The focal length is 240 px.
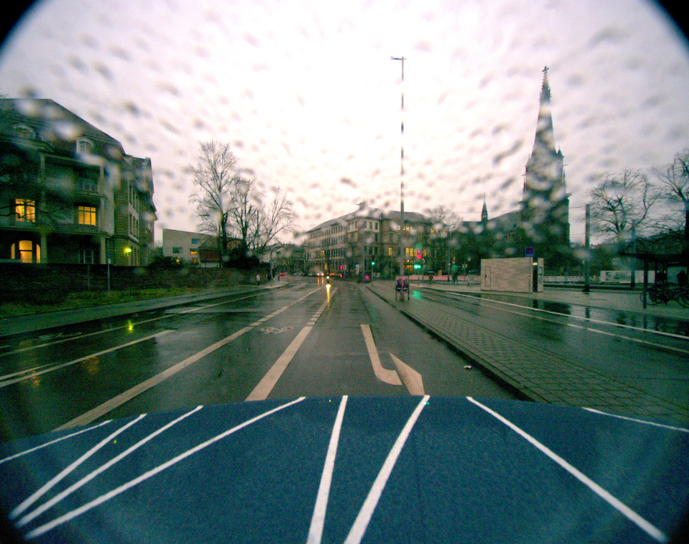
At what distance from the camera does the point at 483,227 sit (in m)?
67.1

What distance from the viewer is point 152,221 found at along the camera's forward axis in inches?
2043

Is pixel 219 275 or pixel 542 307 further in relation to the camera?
pixel 219 275

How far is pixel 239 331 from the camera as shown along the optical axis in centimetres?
726

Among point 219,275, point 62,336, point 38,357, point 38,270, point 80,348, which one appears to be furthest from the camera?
point 219,275

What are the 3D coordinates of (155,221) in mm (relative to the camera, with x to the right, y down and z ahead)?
(-48771, -13466, 61912)

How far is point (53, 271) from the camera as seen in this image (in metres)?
19.4

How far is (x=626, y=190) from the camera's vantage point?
43463 mm

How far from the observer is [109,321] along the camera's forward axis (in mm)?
9070

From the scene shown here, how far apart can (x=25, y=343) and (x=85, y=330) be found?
1.55 metres

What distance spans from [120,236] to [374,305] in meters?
36.1

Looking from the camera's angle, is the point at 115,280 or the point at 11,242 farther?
the point at 11,242

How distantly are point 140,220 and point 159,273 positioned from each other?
81.3 ft

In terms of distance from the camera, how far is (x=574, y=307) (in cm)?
1190

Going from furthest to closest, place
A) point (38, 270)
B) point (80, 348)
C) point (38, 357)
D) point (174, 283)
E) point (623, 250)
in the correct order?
1. point (623, 250)
2. point (174, 283)
3. point (38, 270)
4. point (80, 348)
5. point (38, 357)

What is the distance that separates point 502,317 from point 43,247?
48.3 meters

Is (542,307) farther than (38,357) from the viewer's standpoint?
Yes

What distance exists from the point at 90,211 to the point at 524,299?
156ft

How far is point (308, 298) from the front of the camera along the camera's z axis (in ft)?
54.5

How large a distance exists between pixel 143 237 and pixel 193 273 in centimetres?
2358

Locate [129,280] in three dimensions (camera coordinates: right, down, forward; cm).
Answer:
(-2012, 55, 2248)

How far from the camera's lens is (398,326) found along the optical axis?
7.53 metres

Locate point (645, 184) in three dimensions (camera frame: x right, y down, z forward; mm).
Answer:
(51275, -15394, 41422)
